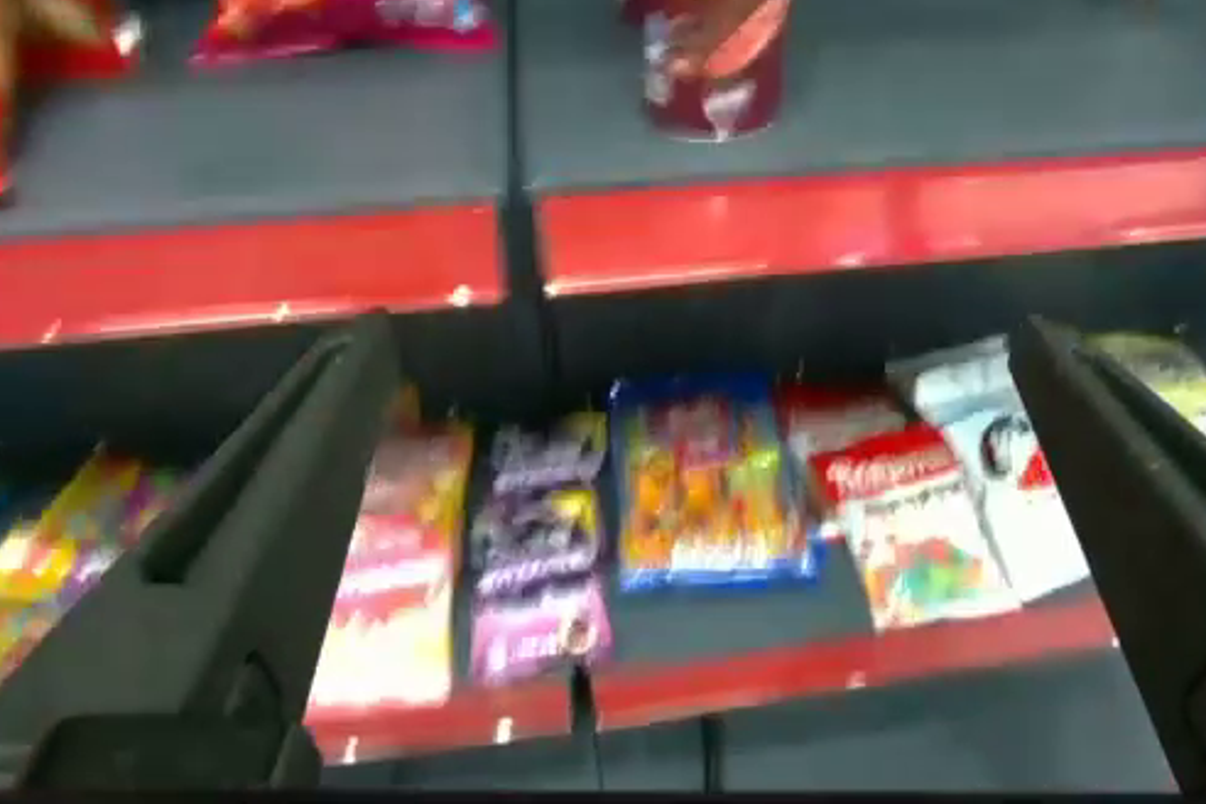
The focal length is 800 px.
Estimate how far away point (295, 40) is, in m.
0.453
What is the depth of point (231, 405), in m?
0.757
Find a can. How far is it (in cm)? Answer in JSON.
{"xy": [716, 11], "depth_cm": 32.7}
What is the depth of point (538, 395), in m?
0.800
